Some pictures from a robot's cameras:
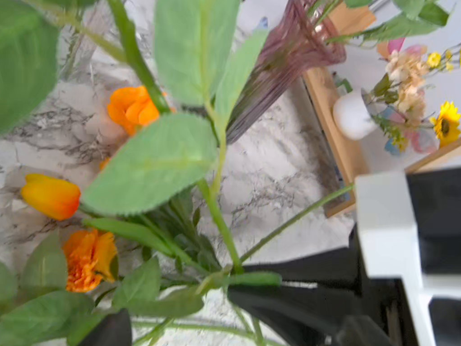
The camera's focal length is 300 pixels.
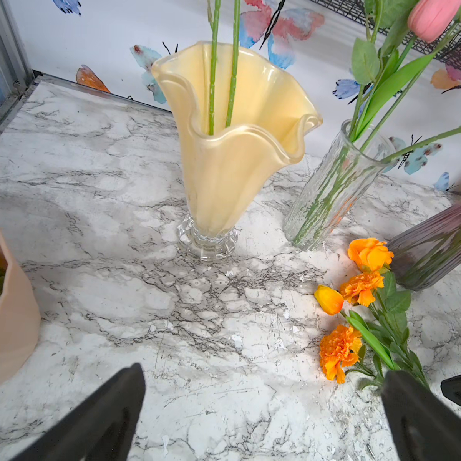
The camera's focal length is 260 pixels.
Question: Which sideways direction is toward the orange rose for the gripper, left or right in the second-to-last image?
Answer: Left.

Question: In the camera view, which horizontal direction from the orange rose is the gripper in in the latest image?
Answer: Left.

